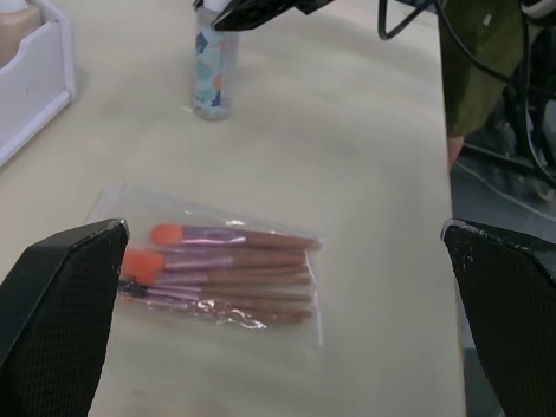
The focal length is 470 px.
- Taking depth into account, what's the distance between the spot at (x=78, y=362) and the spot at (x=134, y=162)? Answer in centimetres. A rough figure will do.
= 27
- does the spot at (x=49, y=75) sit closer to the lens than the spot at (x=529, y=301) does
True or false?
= false
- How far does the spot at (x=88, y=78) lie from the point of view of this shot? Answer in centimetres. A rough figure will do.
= 39
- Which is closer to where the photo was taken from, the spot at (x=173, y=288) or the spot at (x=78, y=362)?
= spot at (x=78, y=362)
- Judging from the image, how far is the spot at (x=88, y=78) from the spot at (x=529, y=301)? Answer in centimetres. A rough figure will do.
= 39
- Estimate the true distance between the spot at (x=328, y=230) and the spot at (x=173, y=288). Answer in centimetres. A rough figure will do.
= 12
